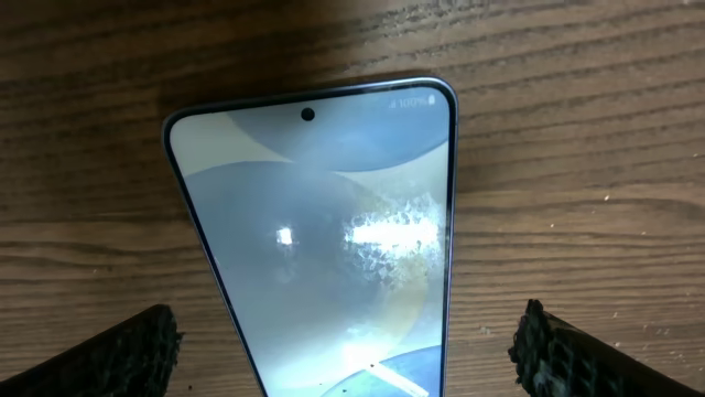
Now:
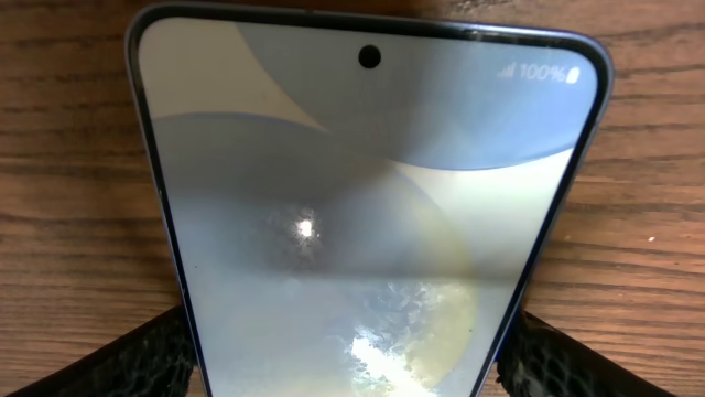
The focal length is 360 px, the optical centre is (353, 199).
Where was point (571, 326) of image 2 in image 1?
[512, 290]
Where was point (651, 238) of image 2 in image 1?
[552, 225]
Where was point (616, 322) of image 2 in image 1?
[541, 283]
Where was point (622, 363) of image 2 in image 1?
[551, 312]
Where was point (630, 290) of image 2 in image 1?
[546, 260]
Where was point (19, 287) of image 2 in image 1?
[118, 302]
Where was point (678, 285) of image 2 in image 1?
[575, 253]
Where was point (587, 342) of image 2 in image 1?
[525, 300]
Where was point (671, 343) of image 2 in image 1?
[579, 294]
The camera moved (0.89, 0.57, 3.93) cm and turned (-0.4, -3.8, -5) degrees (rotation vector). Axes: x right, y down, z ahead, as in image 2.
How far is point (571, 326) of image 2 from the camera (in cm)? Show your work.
In image 1: (512, 290)
Lens distortion: small
Corrected for the turn = (512, 290) rotated by (0.4, 3.8, 5) degrees = (532, 305)
Parallax in x = 532 − 571 = -39 px
Pixels from centre = 532 − 353 = 179 px
Depth = (focal length × move right − pixels from centre × move ahead) / parallax = (360 × 0.89 − 179 × 3.93) / (-39) = (320.4 − 703.47) / (-39) = -383.07 / (-39) = 9.8 cm
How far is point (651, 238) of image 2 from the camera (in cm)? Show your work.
In image 1: (552, 225)
Lens distortion: small
Corrected for the turn = (552, 225) rotated by (0.4, 3.8, 5) degrees = (581, 242)
Parallax in x = 581 − 651 = -70 px
Pixels from centre = 581 − 353 = 228 px
Depth = (focal length × move right − pixels from centre × move ahead) / parallax = (360 × 0.89 − 228 × 3.93) / (-70) = (320.4 − 896.04) / (-70) = -575.64 / (-70) = 8.2 cm
